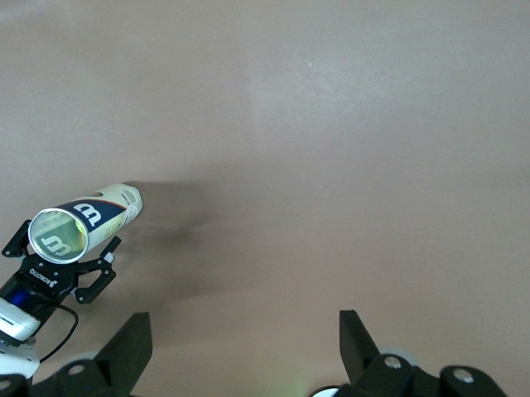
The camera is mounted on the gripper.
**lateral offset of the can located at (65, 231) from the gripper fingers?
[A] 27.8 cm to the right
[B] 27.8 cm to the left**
[B] 27.8 cm to the left

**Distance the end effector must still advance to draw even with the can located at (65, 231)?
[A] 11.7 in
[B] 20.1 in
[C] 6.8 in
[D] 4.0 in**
[A] 11.7 in

